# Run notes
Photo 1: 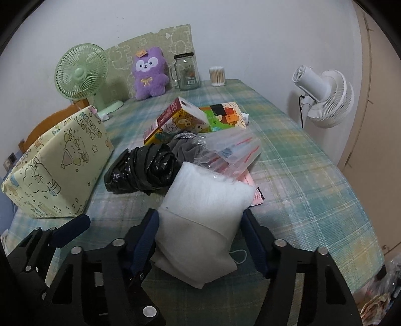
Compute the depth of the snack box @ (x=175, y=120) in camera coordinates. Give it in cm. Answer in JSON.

{"answer_cm": 16.0}

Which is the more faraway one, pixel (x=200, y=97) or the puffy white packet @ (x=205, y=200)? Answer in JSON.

{"answer": "pixel (x=200, y=97)"}

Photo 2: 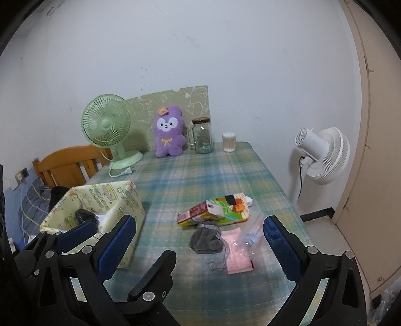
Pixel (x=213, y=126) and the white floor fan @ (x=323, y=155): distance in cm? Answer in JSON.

{"answer_cm": 53.6}

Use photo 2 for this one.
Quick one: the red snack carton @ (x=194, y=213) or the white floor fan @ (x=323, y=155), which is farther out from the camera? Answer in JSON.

{"answer": "white floor fan"}

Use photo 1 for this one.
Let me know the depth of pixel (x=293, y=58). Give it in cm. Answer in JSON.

{"answer_cm": 46.5}

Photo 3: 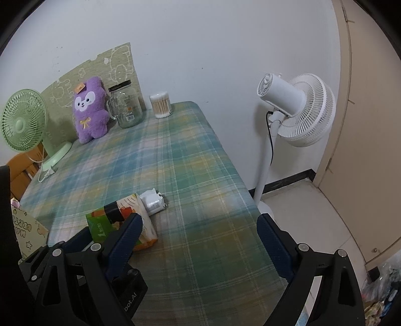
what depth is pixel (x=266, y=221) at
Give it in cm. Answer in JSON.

{"answer_cm": 9.4}

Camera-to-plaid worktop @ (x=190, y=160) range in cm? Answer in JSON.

{"answer_cm": 25.2}

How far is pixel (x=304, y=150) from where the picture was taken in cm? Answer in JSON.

{"answer_cm": 85.0}

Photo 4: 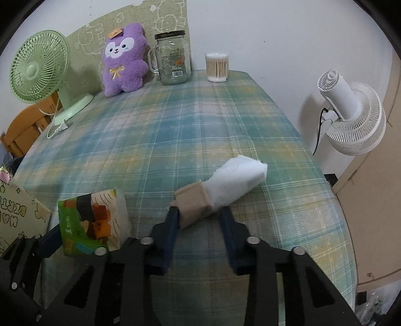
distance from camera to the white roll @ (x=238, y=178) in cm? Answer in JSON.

{"answer_cm": 12.1}

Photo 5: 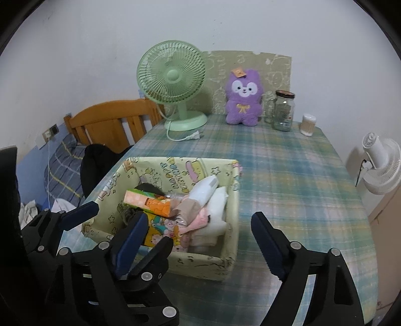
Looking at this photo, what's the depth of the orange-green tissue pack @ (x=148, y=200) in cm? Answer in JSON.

{"answer_cm": 19.1}

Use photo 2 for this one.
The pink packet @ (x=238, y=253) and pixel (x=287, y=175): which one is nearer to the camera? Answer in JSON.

{"answer": "pink packet @ (x=238, y=253)"}

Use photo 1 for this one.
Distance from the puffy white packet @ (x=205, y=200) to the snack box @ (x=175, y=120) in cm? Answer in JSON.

{"answer_cm": 9.6}

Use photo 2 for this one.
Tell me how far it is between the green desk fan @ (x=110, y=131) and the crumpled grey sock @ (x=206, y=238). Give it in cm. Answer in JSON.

{"answer_cm": 51.1}

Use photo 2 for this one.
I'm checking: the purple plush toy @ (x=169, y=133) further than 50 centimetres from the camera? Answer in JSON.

{"answer": true}

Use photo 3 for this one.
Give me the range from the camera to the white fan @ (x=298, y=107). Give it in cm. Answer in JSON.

{"answer_cm": 39.8}

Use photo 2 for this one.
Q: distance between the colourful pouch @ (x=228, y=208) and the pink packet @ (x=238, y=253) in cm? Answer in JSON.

{"answer_cm": 9.2}

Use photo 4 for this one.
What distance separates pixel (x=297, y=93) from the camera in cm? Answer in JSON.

{"answer_cm": 44.1}

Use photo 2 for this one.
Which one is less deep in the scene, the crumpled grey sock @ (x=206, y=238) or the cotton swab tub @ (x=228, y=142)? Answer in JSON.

{"answer": "crumpled grey sock"}

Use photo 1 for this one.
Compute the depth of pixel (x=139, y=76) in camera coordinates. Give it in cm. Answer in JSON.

{"answer_cm": 46.4}

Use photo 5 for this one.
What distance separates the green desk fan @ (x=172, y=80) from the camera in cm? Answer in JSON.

{"answer_cm": 39.0}

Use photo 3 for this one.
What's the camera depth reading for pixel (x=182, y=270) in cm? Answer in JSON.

{"answer_cm": 12.8}

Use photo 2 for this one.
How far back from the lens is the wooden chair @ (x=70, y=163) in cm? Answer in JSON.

{"answer_cm": 75.8}

